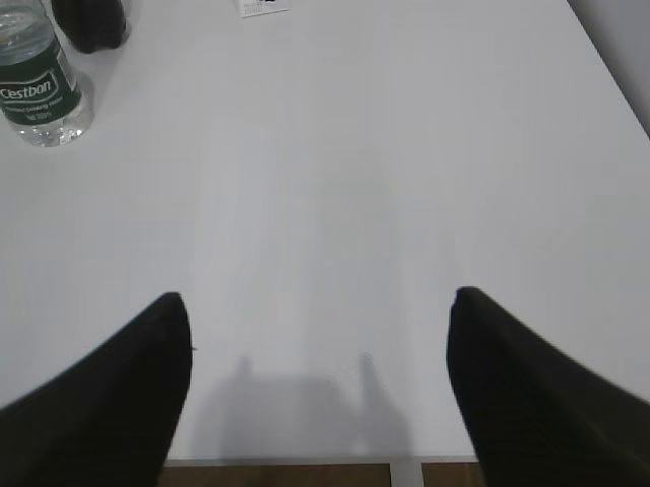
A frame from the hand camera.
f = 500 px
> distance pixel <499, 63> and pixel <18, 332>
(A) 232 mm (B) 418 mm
B
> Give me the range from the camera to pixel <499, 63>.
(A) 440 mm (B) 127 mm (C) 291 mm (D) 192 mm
A
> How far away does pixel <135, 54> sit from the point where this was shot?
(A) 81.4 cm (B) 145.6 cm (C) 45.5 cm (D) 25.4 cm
C
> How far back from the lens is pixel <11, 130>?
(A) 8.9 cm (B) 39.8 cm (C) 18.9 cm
B
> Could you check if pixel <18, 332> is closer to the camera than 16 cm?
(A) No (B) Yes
A
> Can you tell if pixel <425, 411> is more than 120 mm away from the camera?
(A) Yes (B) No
A
